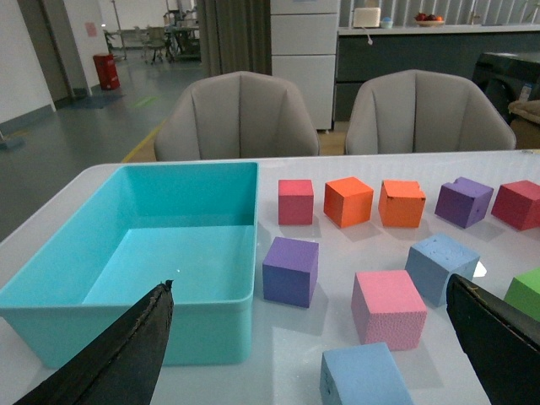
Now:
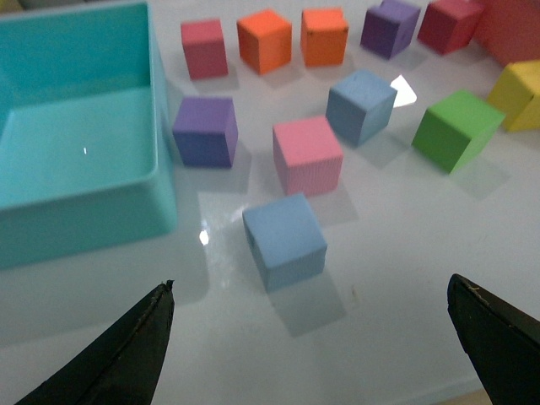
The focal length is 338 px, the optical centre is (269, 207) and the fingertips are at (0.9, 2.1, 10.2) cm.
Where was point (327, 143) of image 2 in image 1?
[411, 297]
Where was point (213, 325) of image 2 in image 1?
out of view
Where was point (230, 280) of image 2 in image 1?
out of view
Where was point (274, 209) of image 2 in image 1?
[356, 355]
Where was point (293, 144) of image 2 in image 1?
[375, 293]
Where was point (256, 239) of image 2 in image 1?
[335, 383]
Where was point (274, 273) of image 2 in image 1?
out of view
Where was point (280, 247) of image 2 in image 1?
[362, 398]
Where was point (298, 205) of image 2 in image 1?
[382, 354]
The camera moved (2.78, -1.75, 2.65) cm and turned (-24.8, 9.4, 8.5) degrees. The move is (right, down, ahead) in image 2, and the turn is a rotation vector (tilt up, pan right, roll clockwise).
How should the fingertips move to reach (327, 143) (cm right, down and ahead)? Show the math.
Same point in image 1: (411, 297)
Lens distortion: small
Corrected for the turn = (411, 297) rotated by (24.8, -9.4, -8.5) degrees = (348, 131)
Parallax in x = 348 - 327 = 21 px
Pixels from centre = 348 - 269 = 79 px
Depth = (focal length * move right - pixels from centre * move ahead) / parallax = (338 * 2.78 - 79 * 2.65) / 21 = (939.64 - 209.35) / 21 = 730.29 / 21 = 34.8 cm
Right of the camera = (x - centre x) * depth / focal length = (327 - 269) * 34.8 / 338 = 6.0 cm
Down from the camera = (y - centre y) * depth / focal length = (143 - 207) * 34.8 / 338 = -6.6 cm
From the fingertips = (right, down, depth) - fingertips = (6.0, -6.6, 34.8) - (0.9, 2.1, 10.2) = (5.1, -8.7, 24.6) cm
Is that point where the fingertips would close? no
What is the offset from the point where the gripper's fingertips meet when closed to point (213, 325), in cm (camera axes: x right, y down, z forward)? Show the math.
Same point in image 1: out of view, so can't triangulate
Estimated depth ~ 30.7 cm
Right of the camera = (x - centre x) * depth / focal length = (213 - 269) * 30.7 / 338 = -5.1 cm
Down from the camera = (y - centre y) * depth / focal length = (325 - 207) * 30.7 / 338 = 10.7 cm
From the fingertips = (right, down, depth) - fingertips = (-5.1, 10.7, 30.7) - (0.9, 2.1, 10.2) = (-6.0, 8.6, 20.5) cm
Is that point where the fingertips would close? no
